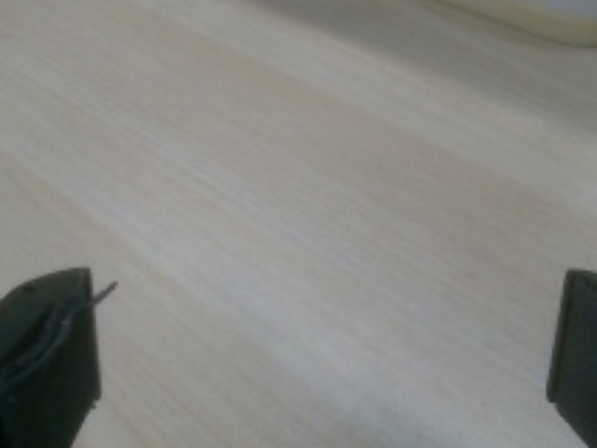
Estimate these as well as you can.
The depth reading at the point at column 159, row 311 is 16.1cm.
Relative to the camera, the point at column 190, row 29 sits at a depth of 23.0cm.
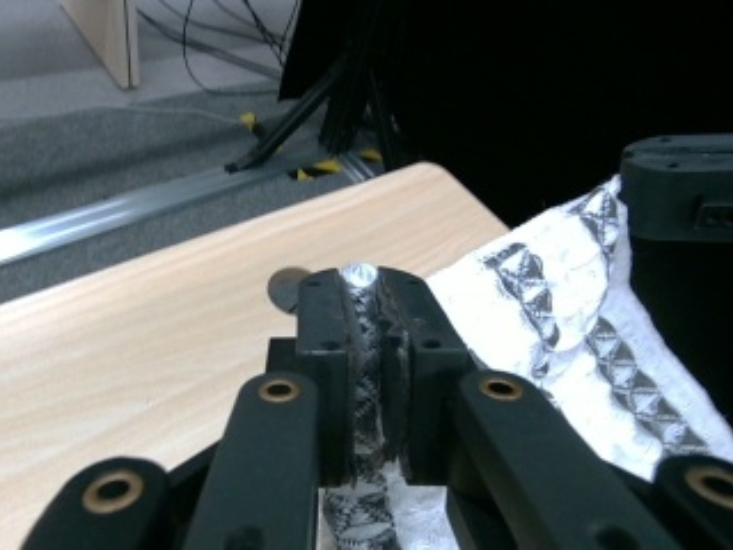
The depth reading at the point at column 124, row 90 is 143.2cm.
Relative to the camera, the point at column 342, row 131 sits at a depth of 144.8cm.
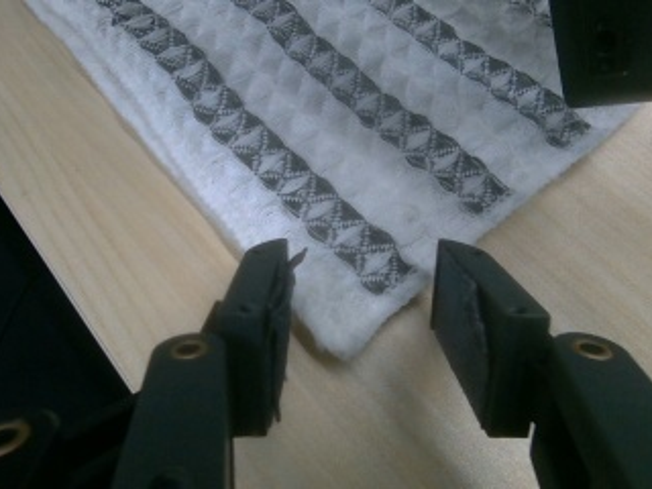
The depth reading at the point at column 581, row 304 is 11.6cm.
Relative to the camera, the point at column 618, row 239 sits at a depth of 12.3cm.
